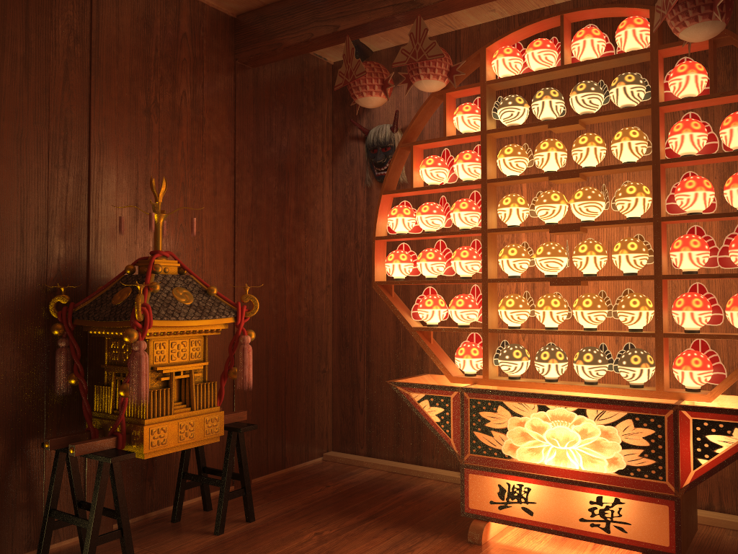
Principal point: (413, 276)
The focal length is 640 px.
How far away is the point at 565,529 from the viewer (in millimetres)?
2465

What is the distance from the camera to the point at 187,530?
276 centimetres

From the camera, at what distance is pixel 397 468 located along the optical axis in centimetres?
365

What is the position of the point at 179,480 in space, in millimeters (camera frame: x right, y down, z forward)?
(-1061, 920, 2890)

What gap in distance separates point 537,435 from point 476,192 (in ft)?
3.73

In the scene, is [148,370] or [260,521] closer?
[148,370]

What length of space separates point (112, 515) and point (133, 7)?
7.24 feet

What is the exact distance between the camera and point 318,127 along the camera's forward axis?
13.2 feet

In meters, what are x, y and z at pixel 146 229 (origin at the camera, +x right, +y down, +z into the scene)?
(-1.24, -0.22, 2.97)

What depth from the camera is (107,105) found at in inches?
110

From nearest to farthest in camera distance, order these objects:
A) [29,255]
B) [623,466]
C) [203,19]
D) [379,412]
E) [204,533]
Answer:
[623,466] < [29,255] < [204,533] < [203,19] < [379,412]

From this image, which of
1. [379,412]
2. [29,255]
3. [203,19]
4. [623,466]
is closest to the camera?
[623,466]

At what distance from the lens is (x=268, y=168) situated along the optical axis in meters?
3.63

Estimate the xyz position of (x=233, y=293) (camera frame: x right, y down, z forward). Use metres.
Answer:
(-0.96, 0.09, 3.40)

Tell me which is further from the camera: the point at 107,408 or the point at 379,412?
the point at 379,412

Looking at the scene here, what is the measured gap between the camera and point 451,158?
3041mm

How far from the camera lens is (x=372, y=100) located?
2.89m

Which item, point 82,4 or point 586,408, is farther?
point 82,4

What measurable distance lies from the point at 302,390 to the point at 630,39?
8.48ft

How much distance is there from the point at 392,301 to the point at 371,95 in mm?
965

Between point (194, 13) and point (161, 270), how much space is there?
57.7 inches

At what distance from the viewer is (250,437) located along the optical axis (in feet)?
11.4

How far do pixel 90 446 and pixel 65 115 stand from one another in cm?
137
